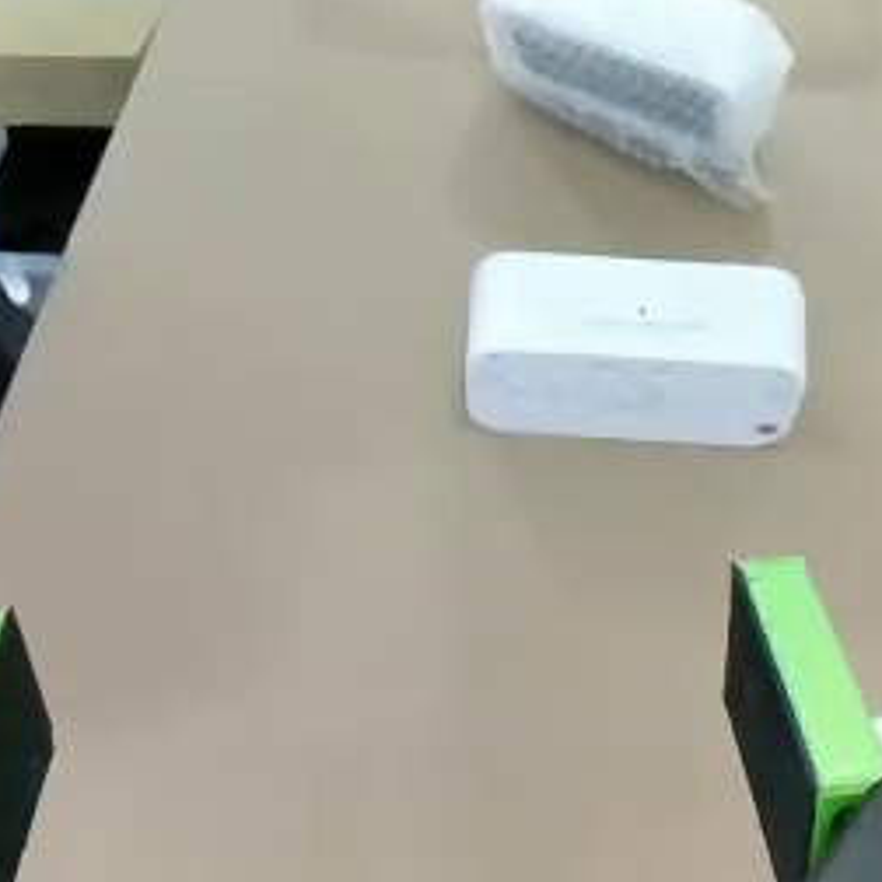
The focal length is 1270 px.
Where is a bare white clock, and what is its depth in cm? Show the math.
Pixel: (635, 351)
Edge pixels: (465, 340), (804, 359)
Size in the image = √((804 − 465)² + (359 − 340)²) = 340 px
True size ≈ 13.3 cm
Distance from the camera = focal length × true size / size in the image = 1270 × 13.3 / 340 = 49.7 cm
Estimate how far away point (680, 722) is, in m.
0.457
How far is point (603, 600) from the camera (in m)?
0.491
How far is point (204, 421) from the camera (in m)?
0.558
